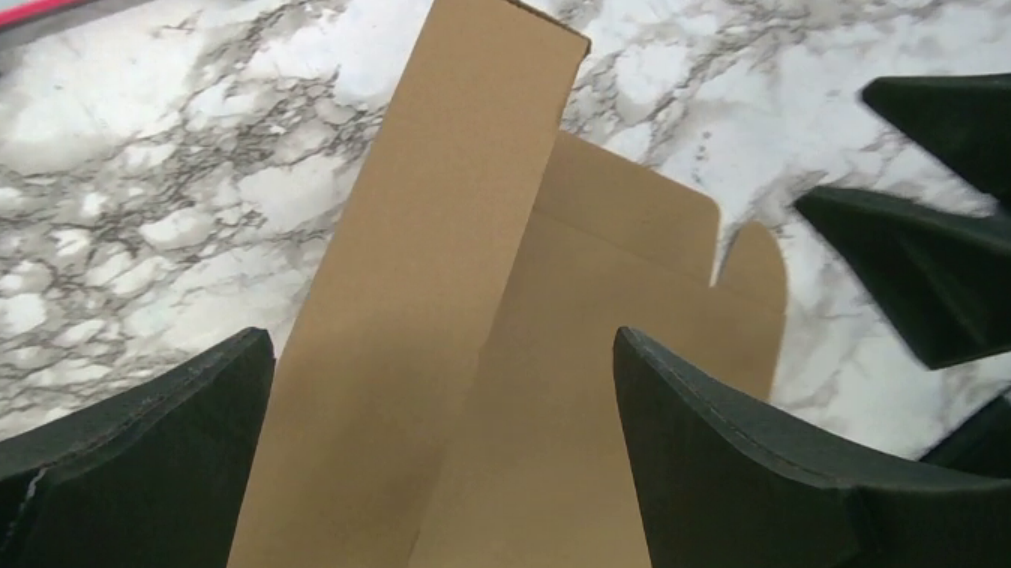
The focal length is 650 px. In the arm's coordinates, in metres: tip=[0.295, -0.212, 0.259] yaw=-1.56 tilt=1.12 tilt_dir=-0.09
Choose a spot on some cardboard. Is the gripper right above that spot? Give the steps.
Cardboard: at (389, 543)
Going straight down, the gripper lands at: (405, 363)
Offset right in the picture ≈ -0.004 m
Offset up in the picture ≈ -0.053 m
Picture right, in the arm's axes = (cos(yaw), sin(yaw)) = (cos(-1.56), sin(-1.56)) = (0.011, -1.000)
Picture up, in the arm's axes = (-sin(yaw), cos(yaw)) = (1.000, 0.011)
Move = offset right · picture right + offset up · picture up = -0.004 · (0.011, -1.000) + (-0.053) · (1.000, 0.011) = (-0.053, 0.003) m
Goal = tip + move = (0.295, -0.212) + (-0.053, 0.003) = (0.242, -0.209) m
Distance to move = √((-0.053)² + 0.003²) = 0.053 m
Lined up (within 0.02 m)? 0.053 ≥ 0.02, so no
